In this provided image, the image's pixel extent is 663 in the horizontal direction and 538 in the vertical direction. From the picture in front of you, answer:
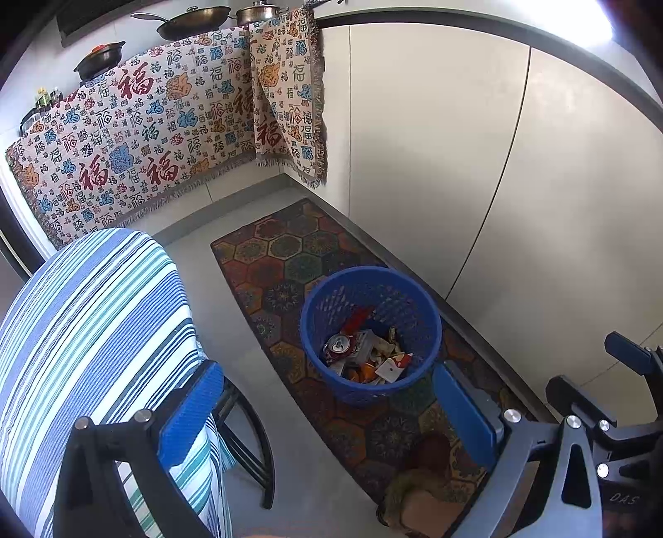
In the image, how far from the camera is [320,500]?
43.6 cm

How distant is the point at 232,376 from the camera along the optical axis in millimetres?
631

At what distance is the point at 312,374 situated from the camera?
63.4 centimetres

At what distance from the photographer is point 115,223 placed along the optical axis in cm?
68.8

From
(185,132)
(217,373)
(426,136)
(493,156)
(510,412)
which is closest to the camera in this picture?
(510,412)

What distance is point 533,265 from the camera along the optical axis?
14.19 inches

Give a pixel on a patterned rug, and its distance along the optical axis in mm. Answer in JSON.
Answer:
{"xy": [286, 257], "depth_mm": 883}

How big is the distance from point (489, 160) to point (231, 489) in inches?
35.13

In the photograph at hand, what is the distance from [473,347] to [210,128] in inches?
44.41

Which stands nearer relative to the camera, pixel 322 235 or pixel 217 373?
pixel 217 373

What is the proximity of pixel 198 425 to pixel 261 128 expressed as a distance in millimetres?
957

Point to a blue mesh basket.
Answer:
(427, 331)

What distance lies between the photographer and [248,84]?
670mm

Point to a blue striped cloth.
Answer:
(83, 331)

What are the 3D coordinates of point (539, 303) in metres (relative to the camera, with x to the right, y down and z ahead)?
(0.425, 0.037, 0.379)

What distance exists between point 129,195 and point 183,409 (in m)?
0.966

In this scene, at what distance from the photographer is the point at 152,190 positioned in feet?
2.373

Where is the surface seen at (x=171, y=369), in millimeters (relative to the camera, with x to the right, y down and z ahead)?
(-130, 70, 175)

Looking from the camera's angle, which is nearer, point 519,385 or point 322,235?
point 519,385

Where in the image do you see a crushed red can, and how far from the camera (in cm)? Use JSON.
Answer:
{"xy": [339, 344], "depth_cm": 57.7}

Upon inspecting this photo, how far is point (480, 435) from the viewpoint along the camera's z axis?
0.061 m
